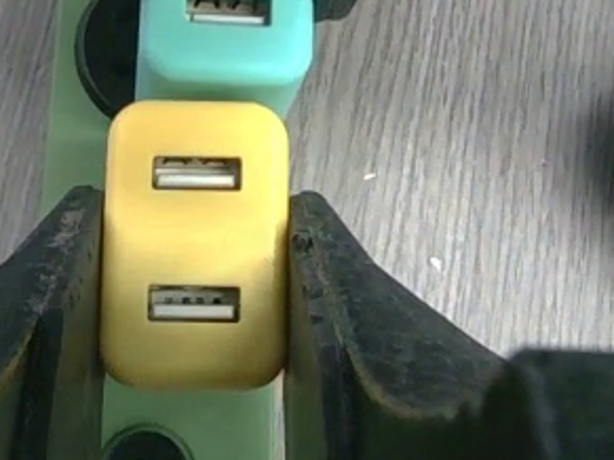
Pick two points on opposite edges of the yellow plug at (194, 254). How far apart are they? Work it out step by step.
Physical span ≈ 3.9 cm
Endpoints: (192, 388), (197, 103)
Span in pixels = √((197 - 192)² + (388 - 103)²) = 285 px
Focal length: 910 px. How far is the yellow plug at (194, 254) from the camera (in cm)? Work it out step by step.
Distance from the camera = focal length × physical span / span in pixels = 910 × 3.9 / 285 = 12.5 cm
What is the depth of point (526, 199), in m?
0.203
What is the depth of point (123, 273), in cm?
12.3
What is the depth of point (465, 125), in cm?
20.7
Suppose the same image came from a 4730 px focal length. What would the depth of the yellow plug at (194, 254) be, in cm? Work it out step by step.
Distance from the camera = focal length × physical span / span in pixels = 4730 × 3.9 / 285 = 64.7 cm
